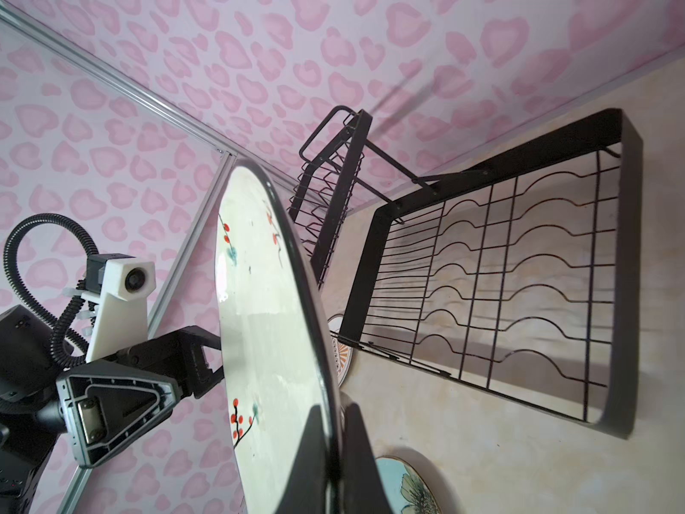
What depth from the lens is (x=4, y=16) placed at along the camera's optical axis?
59.9cm

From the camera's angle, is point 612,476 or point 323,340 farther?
point 612,476

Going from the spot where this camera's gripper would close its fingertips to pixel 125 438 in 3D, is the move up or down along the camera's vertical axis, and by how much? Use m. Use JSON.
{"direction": "down", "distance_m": 0.069}

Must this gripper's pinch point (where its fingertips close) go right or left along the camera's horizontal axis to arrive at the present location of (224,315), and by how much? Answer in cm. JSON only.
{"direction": "left", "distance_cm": 8.6}

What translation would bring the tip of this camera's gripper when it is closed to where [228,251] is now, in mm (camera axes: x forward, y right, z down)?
(92, -73, -54)

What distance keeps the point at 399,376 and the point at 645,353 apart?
30.3 cm

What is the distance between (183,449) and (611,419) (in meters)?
0.86

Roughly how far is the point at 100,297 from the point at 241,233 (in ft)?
0.55

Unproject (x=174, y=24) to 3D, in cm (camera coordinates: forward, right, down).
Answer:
(54.3, -32.7, -41.9)

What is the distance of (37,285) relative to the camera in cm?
61.2

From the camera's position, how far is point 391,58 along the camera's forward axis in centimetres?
47.4

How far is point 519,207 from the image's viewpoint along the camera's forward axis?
0.41m

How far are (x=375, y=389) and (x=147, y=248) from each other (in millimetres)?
647

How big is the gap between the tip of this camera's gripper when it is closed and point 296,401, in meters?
0.04

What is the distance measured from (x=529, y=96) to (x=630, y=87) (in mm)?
120

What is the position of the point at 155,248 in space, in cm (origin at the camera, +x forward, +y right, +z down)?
(73.2, -49.1, -2.0)

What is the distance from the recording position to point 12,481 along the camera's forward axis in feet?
0.83

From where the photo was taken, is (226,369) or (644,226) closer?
(226,369)

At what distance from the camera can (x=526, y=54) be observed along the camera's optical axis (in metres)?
0.41

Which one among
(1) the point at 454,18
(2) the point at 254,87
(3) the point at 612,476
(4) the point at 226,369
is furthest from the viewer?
(2) the point at 254,87

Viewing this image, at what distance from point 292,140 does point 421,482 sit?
69.8cm

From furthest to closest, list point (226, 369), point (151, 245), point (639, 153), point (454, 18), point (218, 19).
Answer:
point (151, 245), point (218, 19), point (454, 18), point (639, 153), point (226, 369)

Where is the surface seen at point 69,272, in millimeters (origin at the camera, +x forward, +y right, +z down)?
(641, -638, 33)

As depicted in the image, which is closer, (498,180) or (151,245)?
(498,180)

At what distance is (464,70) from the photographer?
454mm

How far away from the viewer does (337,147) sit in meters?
0.47

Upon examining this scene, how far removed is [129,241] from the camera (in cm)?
70.4
